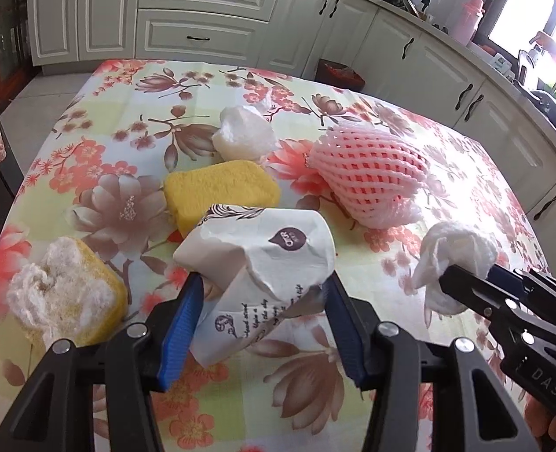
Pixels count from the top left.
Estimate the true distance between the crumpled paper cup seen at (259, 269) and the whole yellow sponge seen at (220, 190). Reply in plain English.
Close to 3.0in.
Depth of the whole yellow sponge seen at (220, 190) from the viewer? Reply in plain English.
Somewhere near 6.3in.
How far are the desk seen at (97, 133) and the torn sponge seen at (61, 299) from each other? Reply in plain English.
Estimated: 6.4in.
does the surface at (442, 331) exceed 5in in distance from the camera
yep
